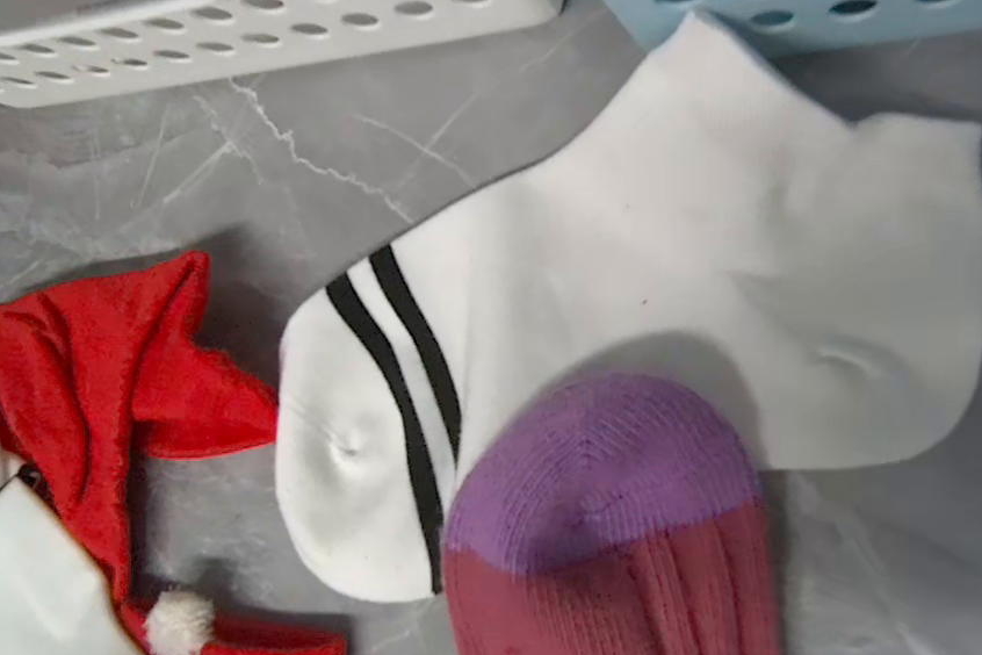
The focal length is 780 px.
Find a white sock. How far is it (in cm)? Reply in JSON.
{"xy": [746, 246], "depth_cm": 16.8}
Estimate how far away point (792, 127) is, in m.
0.153
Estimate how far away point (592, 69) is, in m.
0.189
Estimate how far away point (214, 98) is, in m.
0.230
